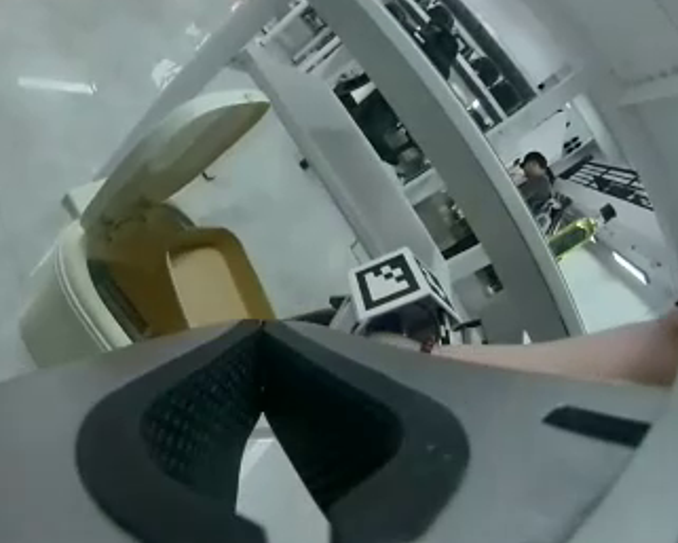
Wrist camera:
Q: I need to know: is the bin at (68, 298) nearer the camera than the spot at (339, 233) is? Format: JSON
A: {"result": true}
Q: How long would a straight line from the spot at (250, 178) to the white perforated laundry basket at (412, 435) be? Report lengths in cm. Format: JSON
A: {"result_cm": null}
